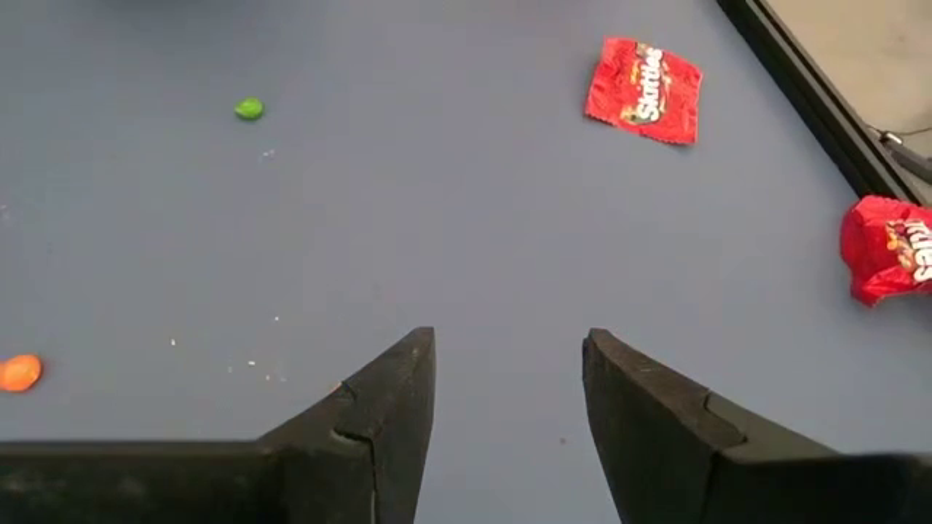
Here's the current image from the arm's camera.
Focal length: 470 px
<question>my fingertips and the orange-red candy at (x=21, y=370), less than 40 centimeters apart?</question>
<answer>Yes.</answer>
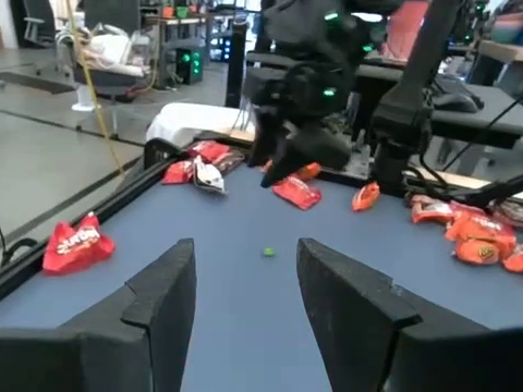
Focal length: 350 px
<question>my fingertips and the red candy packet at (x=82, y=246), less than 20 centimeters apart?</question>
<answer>No.</answer>
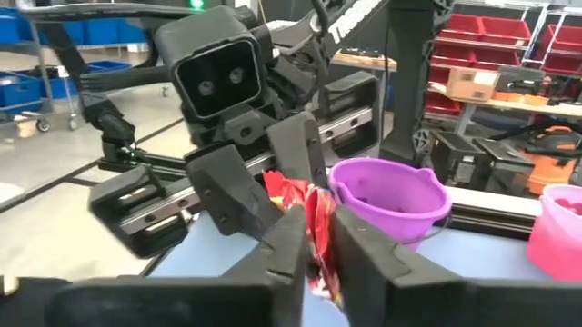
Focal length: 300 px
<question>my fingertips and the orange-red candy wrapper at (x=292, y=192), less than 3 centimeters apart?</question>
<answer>Yes.</answer>
